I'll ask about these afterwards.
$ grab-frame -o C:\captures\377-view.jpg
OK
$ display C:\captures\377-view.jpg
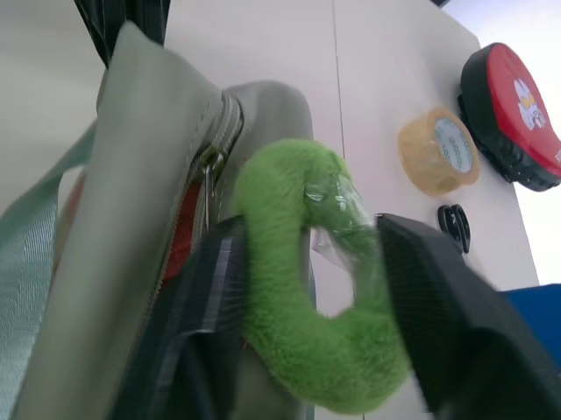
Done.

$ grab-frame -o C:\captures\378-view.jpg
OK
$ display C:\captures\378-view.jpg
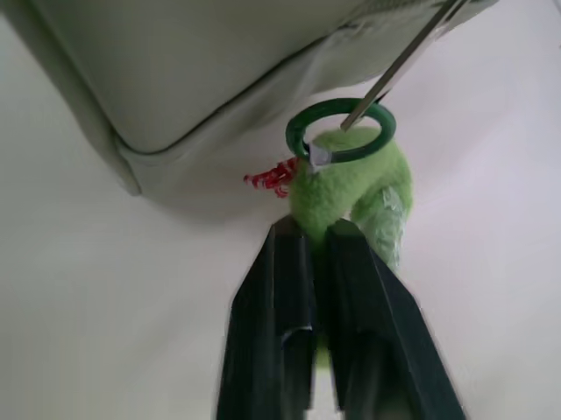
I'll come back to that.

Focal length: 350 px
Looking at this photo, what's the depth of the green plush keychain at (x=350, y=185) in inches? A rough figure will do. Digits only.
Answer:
3
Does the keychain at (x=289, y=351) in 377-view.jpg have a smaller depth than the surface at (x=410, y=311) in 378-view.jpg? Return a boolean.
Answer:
false
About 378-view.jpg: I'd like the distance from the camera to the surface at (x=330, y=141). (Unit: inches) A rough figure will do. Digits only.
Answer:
3
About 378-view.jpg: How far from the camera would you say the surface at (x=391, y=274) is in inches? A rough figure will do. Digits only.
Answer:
3
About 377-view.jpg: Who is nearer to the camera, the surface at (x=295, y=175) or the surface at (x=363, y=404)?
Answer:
surface at (x=363, y=404)
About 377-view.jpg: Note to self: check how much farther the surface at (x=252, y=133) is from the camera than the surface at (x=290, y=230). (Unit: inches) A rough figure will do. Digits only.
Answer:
1
